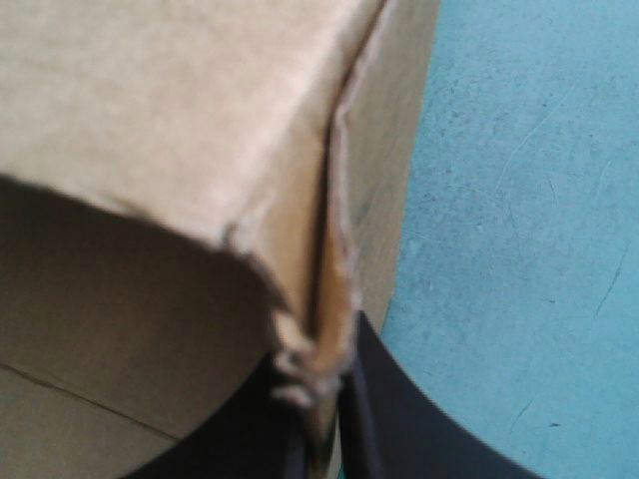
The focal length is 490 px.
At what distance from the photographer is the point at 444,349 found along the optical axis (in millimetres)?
235

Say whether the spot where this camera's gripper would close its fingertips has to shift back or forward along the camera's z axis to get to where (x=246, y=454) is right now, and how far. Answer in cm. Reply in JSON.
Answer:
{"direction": "back", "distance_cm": 5.8}

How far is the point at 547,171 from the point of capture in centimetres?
27.7

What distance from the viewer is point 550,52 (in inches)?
12.44

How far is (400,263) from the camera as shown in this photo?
256 millimetres

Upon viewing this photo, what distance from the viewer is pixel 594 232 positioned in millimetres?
259

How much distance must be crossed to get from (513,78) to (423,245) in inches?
5.13

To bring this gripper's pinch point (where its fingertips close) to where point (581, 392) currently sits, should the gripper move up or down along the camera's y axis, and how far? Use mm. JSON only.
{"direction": "down", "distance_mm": 47}

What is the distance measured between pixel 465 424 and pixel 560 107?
192mm

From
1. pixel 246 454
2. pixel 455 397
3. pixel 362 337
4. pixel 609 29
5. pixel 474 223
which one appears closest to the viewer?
pixel 246 454

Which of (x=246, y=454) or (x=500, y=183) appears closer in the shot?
(x=246, y=454)

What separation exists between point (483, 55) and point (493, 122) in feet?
0.176

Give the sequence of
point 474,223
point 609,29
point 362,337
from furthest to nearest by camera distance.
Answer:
point 609,29 → point 474,223 → point 362,337

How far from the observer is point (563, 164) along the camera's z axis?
278 millimetres

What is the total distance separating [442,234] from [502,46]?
143 mm

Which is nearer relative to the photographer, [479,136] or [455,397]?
[455,397]

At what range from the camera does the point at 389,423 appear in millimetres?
73

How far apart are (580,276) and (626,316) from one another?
2.6 centimetres

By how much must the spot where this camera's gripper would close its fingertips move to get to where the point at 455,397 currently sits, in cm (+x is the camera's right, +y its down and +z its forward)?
(6.1, 5.0, 10.2)

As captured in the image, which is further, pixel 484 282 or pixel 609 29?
pixel 609 29

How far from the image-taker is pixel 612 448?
0.213 meters

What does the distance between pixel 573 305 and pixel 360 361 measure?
7.46 inches

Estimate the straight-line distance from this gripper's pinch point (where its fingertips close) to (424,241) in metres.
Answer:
0.150

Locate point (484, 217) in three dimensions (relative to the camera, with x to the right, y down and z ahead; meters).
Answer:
(0.089, 0.000, 0.266)

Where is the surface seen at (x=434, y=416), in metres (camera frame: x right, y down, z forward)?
(0.018, 0.031, 0.076)

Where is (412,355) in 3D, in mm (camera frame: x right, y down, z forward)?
(45, 66, 234)

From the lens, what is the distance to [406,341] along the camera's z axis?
237 mm
